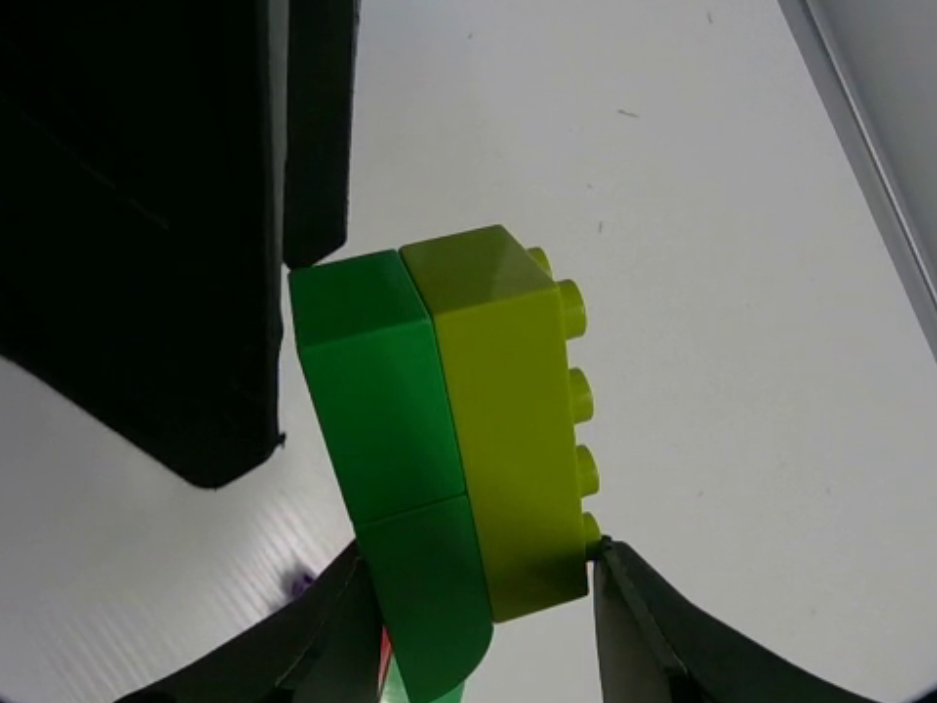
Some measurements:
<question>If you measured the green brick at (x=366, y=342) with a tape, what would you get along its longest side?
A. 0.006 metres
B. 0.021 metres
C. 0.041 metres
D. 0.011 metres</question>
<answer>C</answer>
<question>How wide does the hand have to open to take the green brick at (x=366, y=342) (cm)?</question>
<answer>1.8 centimetres.</answer>
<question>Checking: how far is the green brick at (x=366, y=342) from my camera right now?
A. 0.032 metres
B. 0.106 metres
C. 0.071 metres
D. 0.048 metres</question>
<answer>B</answer>
